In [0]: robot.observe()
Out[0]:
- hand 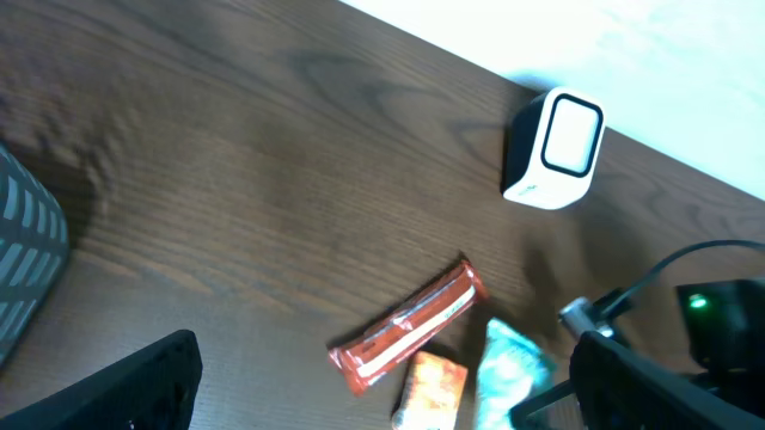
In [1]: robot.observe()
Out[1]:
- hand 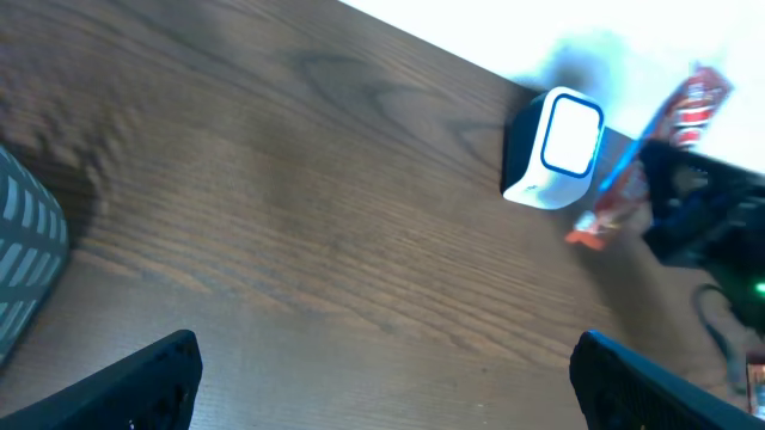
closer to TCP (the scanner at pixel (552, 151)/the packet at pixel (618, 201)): packet
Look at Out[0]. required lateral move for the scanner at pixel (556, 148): right
